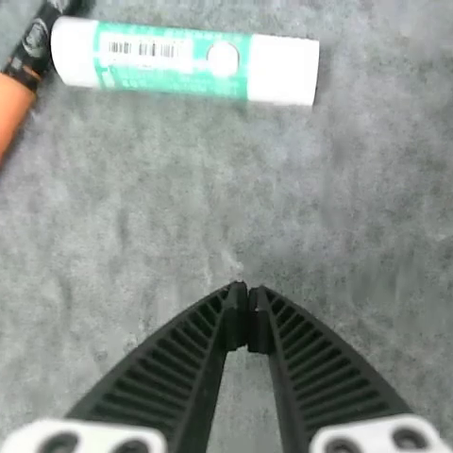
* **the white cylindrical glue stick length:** 79 millimetres.
